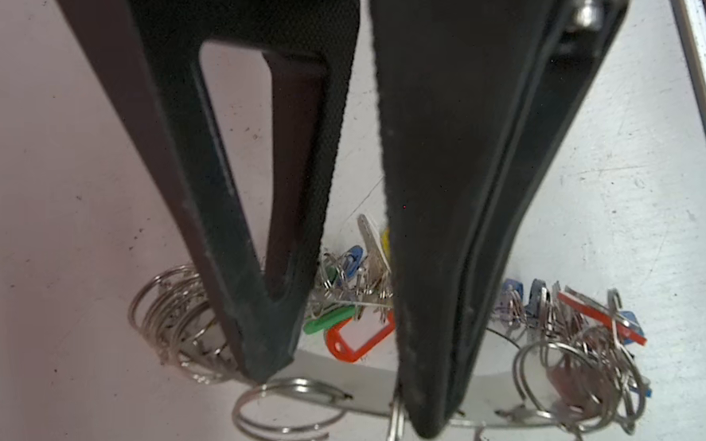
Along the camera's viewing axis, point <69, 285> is 33.2 cm out.
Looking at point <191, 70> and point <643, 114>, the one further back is point <643, 114>.
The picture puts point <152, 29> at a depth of 8.5 cm.
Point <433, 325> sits 8.3 cm from the camera.
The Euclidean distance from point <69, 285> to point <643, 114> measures 34.1 cm.
